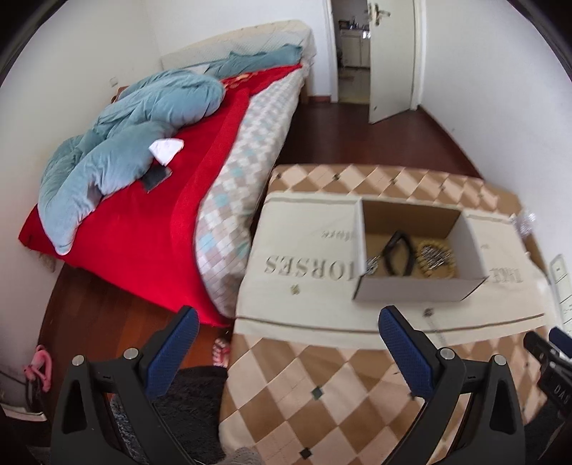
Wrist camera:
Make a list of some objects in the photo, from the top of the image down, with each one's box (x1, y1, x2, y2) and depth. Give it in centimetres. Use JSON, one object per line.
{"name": "bed", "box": [19, 21, 315, 326], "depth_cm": 35.5}
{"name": "red blanket", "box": [19, 65, 300, 326], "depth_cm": 38.2}
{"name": "white tissue", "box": [149, 138, 184, 166], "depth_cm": 46.8}
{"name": "black smartphone", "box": [140, 164, 172, 193], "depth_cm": 45.5}
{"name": "white cardboard box", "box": [353, 199, 489, 302], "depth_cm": 31.5}
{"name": "black bracelet", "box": [381, 230, 415, 276], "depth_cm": 28.9}
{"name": "beaded bracelet", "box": [416, 240, 455, 278], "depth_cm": 29.5}
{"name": "silver chain", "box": [423, 308, 447, 347], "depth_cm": 24.8}

